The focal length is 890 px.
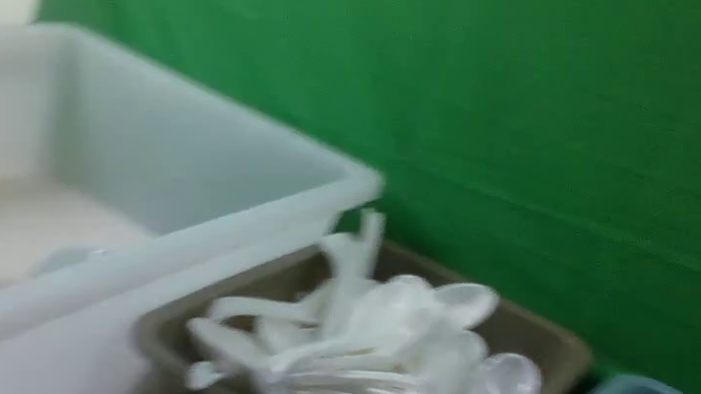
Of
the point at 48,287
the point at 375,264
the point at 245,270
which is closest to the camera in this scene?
the point at 48,287

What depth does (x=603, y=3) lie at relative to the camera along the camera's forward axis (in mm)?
668

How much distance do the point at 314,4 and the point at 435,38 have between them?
0.123 m

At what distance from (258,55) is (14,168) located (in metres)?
0.275

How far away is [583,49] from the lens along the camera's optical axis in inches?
26.77

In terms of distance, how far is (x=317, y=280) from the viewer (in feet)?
2.314

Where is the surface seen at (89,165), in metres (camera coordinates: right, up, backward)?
(-0.263, 0.031, -0.891)

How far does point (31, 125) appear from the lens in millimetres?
882

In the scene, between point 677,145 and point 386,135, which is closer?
point 677,145

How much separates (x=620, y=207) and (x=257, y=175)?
0.986 ft

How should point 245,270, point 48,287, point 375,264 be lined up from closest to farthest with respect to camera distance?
point 48,287 → point 245,270 → point 375,264

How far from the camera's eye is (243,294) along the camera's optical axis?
0.621 m

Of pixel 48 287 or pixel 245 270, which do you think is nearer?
pixel 48 287

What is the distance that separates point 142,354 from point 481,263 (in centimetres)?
31.9

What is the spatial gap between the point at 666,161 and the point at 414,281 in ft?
0.650

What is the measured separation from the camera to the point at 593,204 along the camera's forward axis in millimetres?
688

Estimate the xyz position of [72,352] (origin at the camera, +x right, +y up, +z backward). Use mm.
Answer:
(-163, -91, -511)

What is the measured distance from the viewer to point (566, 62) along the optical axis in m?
0.687

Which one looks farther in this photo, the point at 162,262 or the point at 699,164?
the point at 699,164

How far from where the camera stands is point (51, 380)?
1.669 feet

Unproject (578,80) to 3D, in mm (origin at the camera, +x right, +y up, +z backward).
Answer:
(168, 86, -684)

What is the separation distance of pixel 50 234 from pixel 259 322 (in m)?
0.301

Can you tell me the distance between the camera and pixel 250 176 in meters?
0.786
